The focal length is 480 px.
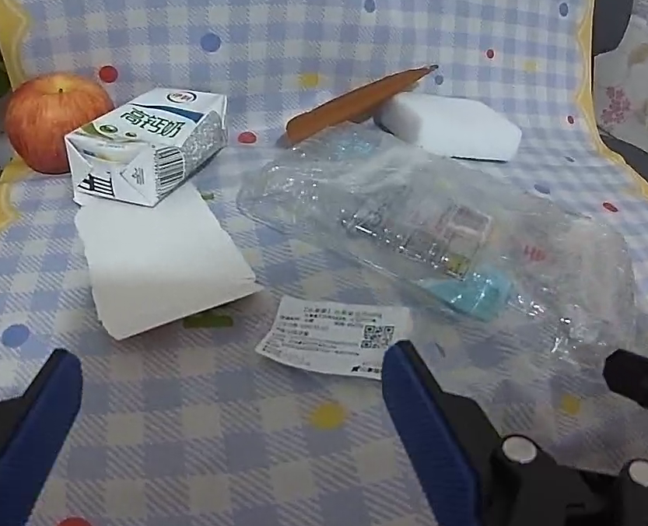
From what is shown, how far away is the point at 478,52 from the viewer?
0.410 metres

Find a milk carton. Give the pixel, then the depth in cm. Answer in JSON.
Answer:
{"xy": [148, 156], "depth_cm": 25.0}

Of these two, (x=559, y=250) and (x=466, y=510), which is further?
(x=559, y=250)

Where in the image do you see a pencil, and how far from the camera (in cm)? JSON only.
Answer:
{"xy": [358, 106], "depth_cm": 35.1}

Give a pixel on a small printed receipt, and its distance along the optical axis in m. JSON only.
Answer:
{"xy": [334, 335], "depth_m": 0.206}

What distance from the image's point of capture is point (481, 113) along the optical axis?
1.197ft

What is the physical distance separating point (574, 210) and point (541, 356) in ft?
0.587

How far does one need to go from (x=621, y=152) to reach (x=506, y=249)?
1.004ft

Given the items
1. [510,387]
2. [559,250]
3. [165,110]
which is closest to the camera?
[510,387]

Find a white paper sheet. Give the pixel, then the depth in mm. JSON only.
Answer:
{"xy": [167, 269], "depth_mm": 233}

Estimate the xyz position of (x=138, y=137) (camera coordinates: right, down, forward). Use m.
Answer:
(-0.116, -0.080, 0.280)

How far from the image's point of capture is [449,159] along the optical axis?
34.3cm

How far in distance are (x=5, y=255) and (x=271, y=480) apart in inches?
7.69

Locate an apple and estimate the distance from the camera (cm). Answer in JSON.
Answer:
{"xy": [50, 121], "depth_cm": 26.6}

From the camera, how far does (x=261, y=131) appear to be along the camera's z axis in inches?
14.92

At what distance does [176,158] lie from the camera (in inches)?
10.44

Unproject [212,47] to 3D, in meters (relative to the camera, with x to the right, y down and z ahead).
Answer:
(-0.078, -0.160, 0.324)

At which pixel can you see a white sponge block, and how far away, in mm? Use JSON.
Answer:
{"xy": [451, 129], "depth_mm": 346}

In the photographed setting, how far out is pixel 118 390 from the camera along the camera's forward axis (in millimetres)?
179

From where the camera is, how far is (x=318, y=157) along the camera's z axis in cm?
28.1

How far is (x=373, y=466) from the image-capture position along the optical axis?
6.44 inches

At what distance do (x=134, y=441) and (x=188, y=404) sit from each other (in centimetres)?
2.6
